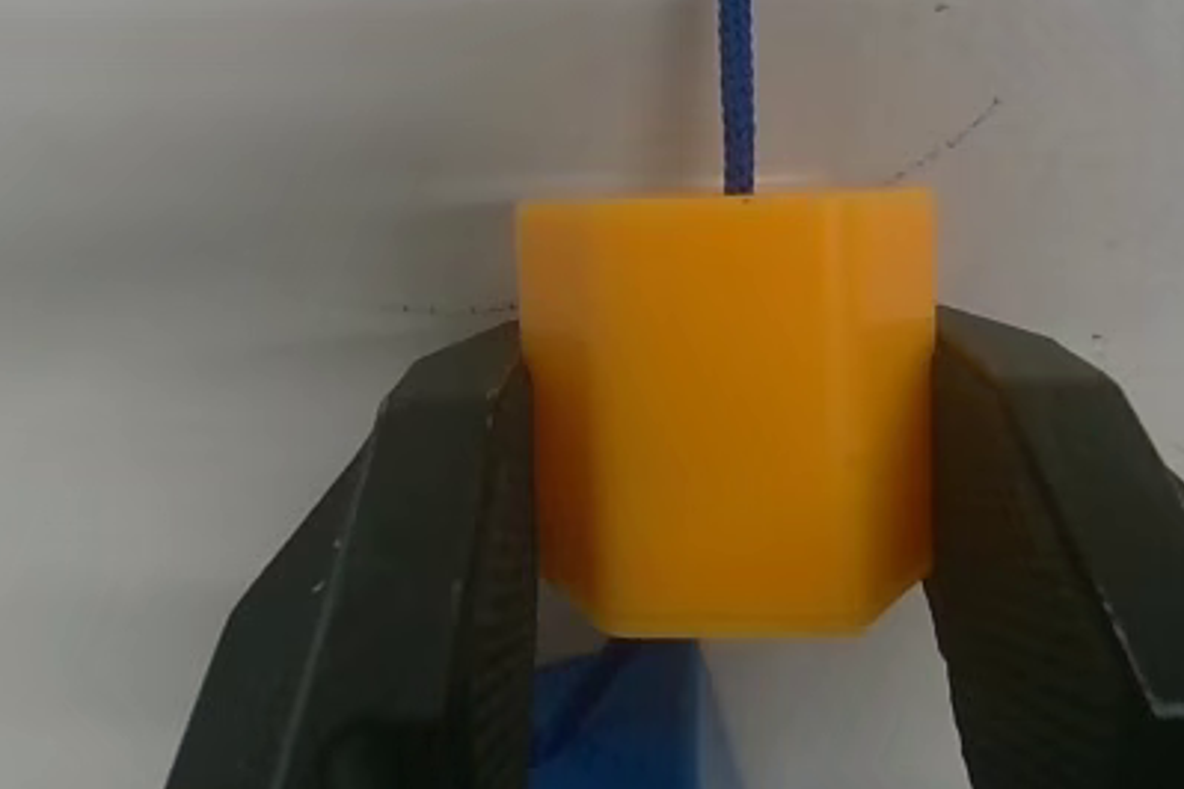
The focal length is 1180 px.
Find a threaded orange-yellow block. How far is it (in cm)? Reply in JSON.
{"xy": [725, 348], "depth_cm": 8.0}
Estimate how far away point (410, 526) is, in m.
0.067
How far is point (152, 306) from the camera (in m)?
0.114
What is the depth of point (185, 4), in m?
0.109
